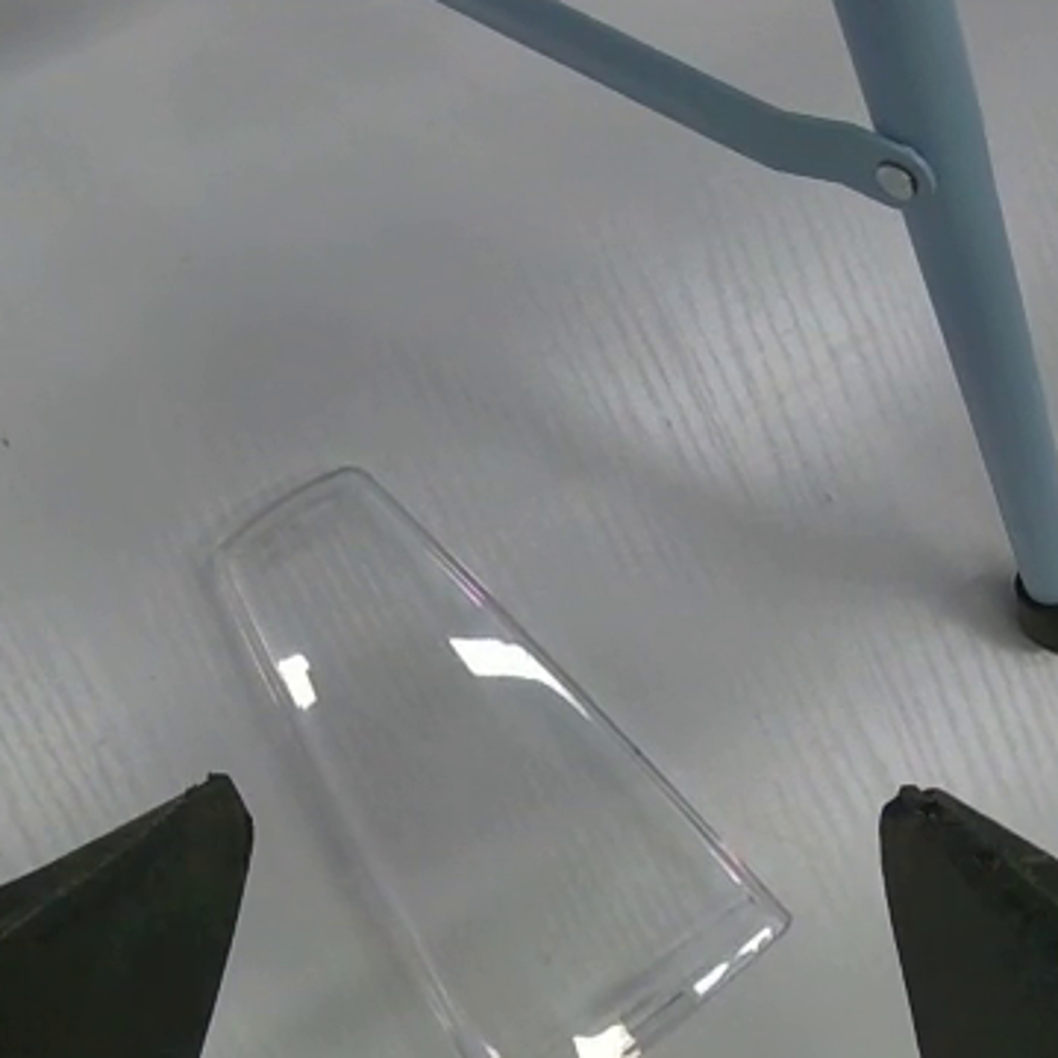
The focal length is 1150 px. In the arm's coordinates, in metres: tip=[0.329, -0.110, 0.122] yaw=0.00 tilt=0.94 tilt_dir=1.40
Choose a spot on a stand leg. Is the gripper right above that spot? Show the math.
Stand leg: at (891, 1)
Spot straight below the gripper: (477, 785)
Gap right in the image ~ 0.034 m
Gap up in the image ~ 0.096 m
Image right, in the arm's axes = (cos(yaw), sin(yaw)) = (cos(0.00), sin(0.00)) = (1.000, 0.000)
Image up, in the arm's axes = (-sin(yaw), cos(yaw)) = (0.000, 1.000)
Move = gap right * image right + gap up * image up = 0.034 * (1.000, 0.000) + 0.096 * (0.000, 1.000) = (0.034, 0.096) m
Target = tip + move = (0.329, -0.110) + (0.034, 0.096) = (0.363, -0.014) m
Distance to move = sqrt(0.034**2 + 0.096**2) = 0.102 m
Lined up (within 0.02 m)? 0.102 >= 0.02, so no
